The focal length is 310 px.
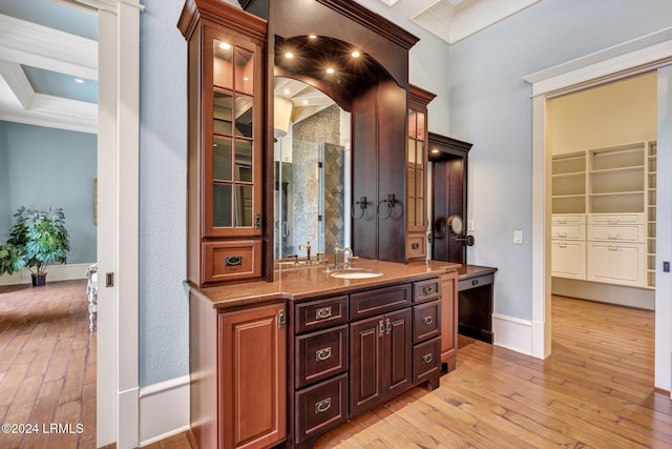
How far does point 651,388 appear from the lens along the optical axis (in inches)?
90.8

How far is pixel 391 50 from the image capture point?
2.43 meters

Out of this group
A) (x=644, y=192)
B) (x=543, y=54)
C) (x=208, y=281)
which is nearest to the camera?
(x=208, y=281)

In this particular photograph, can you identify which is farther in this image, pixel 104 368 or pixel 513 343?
pixel 513 343

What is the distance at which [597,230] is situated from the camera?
4629 millimetres

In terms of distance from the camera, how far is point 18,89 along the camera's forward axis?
4578 millimetres

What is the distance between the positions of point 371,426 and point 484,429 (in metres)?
0.67

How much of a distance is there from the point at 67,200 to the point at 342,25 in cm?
654

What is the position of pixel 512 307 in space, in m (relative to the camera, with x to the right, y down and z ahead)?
(1.75, 0.82, 3.11)

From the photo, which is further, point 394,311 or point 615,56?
point 615,56

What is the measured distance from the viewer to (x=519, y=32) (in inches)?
121

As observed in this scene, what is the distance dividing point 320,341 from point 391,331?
53cm

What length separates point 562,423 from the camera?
1.91 m

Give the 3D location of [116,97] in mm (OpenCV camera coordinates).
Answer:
(-1185, -684, 1695)

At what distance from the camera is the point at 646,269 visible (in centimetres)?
420

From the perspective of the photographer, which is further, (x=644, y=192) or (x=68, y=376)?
(x=644, y=192)

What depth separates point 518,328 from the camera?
9.98ft

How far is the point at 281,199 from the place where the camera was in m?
2.34

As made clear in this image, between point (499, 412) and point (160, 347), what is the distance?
213 centimetres

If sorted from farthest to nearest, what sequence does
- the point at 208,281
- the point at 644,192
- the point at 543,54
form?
the point at 644,192 > the point at 543,54 > the point at 208,281

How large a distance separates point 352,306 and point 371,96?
1858 millimetres

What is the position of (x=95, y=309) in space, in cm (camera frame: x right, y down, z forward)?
(-264, 93, 345)

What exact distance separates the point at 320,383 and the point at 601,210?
5363 mm
